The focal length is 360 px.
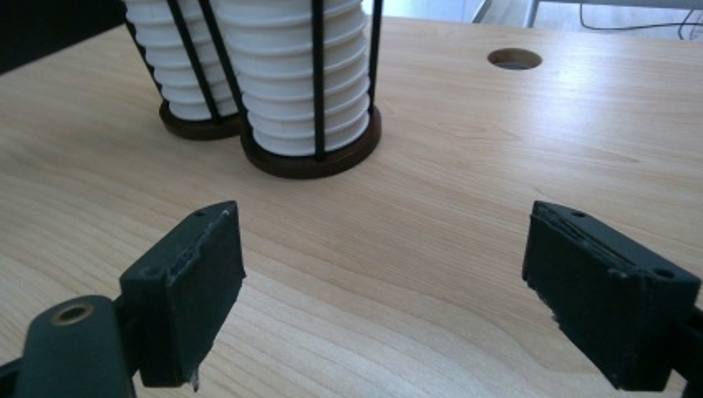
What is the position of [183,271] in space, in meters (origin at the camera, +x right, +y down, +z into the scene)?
(-0.029, 0.012, 0.061)

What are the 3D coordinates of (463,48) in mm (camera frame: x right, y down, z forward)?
(117, -155, 373)

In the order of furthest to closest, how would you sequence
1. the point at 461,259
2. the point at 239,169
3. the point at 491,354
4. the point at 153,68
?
the point at 153,68 → the point at 239,169 → the point at 461,259 → the point at 491,354

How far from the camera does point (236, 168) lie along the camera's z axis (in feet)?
0.87

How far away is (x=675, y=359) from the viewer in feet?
0.21

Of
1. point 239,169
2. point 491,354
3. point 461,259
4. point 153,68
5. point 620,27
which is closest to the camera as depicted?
point 491,354

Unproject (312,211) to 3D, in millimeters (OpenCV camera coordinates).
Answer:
(-24, 8, 227)

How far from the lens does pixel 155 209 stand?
24.1cm

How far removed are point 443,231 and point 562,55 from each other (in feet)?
0.85

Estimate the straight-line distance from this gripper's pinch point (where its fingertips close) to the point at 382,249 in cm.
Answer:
9.2

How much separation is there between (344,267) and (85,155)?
24.9 centimetres

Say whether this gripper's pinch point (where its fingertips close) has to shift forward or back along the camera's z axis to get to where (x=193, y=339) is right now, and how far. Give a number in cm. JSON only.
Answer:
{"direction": "back", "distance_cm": 4.8}

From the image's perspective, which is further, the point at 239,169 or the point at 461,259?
the point at 239,169

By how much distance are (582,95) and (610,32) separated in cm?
212.9

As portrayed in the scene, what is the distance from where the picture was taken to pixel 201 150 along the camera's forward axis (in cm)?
28.6

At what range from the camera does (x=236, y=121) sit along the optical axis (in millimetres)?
289

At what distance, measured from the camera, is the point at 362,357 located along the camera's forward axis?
160 mm

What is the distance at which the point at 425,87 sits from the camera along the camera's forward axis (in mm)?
325

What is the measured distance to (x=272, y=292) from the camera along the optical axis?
0.616 feet

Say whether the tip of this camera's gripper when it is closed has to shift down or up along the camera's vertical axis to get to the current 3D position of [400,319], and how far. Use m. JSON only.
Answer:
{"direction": "down", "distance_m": 0.051}

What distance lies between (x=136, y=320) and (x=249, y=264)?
5.75 inches

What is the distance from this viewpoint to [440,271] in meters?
0.19

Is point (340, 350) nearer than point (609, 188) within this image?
Yes

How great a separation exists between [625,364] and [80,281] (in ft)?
0.81

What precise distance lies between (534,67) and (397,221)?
25.8 cm

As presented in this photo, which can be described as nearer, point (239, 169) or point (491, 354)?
point (491, 354)

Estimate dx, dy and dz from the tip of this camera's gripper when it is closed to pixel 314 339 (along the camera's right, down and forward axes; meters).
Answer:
(-0.026, 0.059, 0.056)
